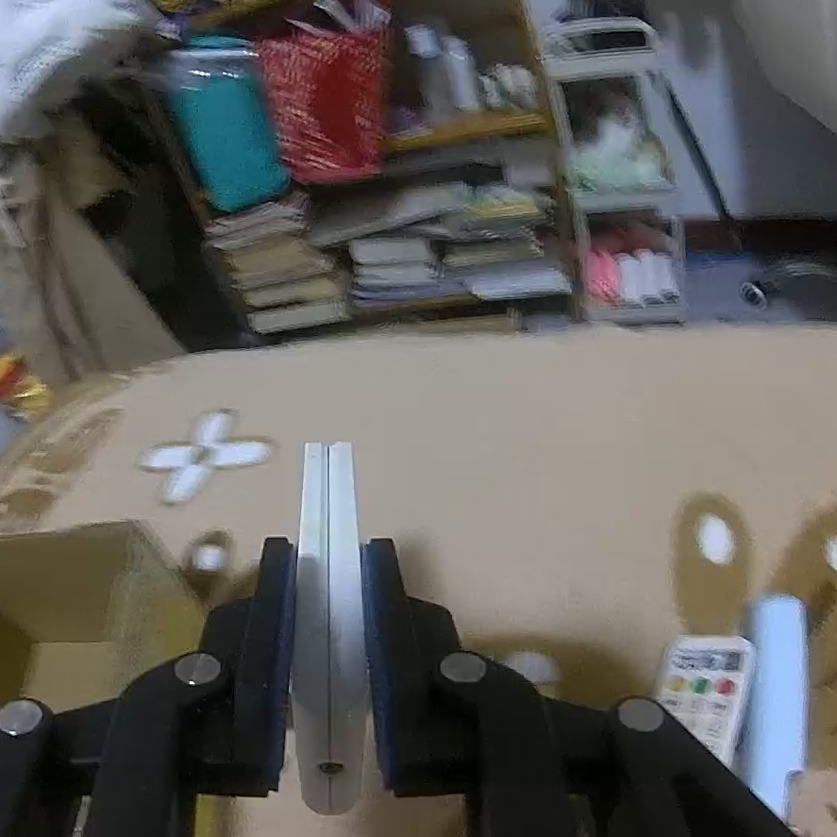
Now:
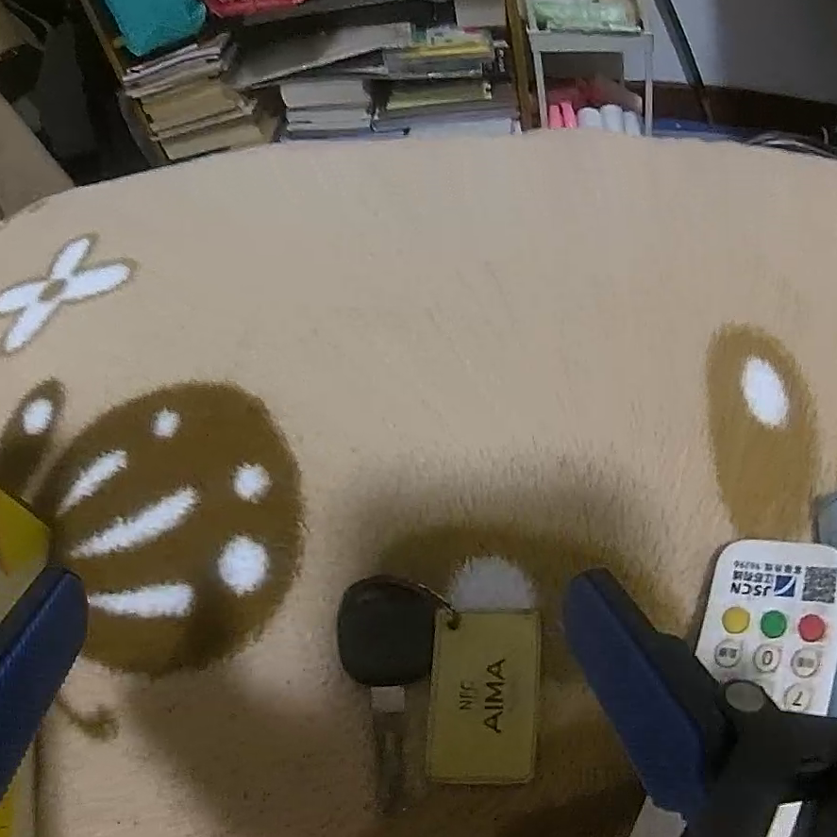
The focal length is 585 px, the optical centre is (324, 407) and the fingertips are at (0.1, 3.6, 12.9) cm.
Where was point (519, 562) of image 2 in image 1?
[549, 655]
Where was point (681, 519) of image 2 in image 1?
[649, 624]
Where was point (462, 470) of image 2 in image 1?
[506, 593]
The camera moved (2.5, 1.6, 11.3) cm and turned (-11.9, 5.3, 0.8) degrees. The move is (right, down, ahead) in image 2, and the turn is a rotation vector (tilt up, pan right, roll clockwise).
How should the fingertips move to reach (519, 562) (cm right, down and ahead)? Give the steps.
Match in image 1: (549, 655)
Lens distortion: too large to triangulate
Depth ~ 15.8 cm
Right of the camera ~ 5.6 cm
Down from the camera ~ 4.5 cm
From the fingertips = (right, down, depth) - fingertips = (5.6, 4.5, 15.8) - (0.1, 3.6, 12.9) = (5.5, 0.9, 2.9) cm
If I closed now, would that point be between the fingertips? no
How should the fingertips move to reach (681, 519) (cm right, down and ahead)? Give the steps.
Match in image 1: (649, 624)
Lens distortion: too large to triangulate
Depth ~ 14.9 cm
Right of the camera ~ 10.7 cm
Down from the camera ~ 3.4 cm
From the fingertips = (right, down, depth) - fingertips = (10.7, 3.4, 14.9) - (0.1, 3.6, 12.9) = (10.6, -0.2, 2.0) cm
If I closed now, would that point be between the fingertips? no
